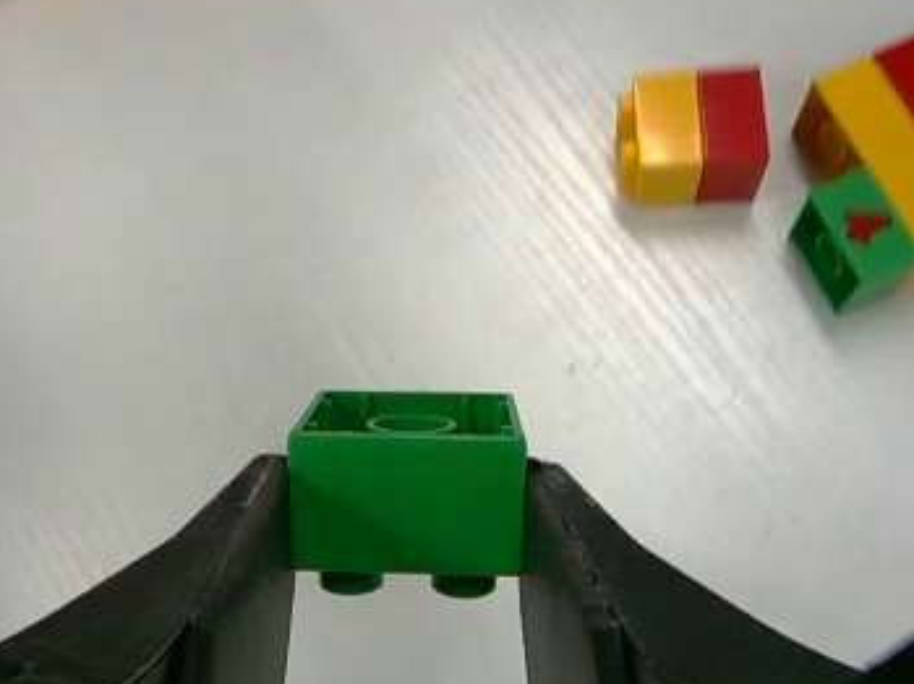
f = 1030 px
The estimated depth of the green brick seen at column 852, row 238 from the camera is 289 mm.
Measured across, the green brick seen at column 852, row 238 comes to 31 mm.
